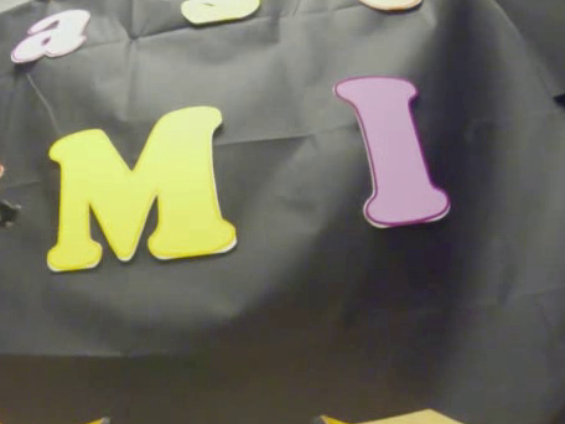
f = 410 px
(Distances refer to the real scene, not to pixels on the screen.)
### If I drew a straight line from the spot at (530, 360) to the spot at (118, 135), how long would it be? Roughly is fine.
89 cm

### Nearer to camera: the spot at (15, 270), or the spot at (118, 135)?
the spot at (15, 270)

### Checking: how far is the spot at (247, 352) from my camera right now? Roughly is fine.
58 cm

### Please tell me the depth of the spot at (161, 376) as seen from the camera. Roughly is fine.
56 cm

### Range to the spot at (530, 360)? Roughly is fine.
54 cm

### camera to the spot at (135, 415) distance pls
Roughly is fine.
55 cm

